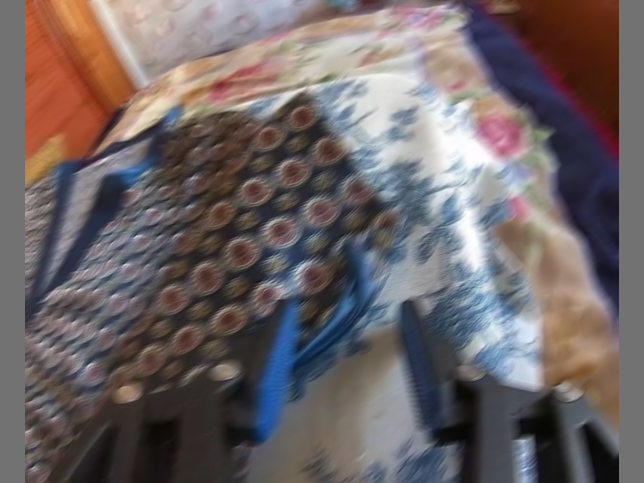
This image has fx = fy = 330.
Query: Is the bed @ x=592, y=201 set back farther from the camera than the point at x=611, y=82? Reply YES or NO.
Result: NO
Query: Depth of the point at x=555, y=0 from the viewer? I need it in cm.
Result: 102.5 centimetres
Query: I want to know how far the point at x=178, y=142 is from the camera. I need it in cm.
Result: 27.4 centimetres
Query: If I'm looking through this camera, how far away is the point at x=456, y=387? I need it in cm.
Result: 7.4 centimetres
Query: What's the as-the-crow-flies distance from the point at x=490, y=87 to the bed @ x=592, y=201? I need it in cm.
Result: 38.2 centimetres
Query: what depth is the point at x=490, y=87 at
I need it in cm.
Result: 65.1 centimetres
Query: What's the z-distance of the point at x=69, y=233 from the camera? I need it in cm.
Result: 27.5 centimetres
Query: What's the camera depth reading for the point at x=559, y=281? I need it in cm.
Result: 35.6 centimetres
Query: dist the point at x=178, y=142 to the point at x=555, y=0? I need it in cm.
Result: 174.6 centimetres
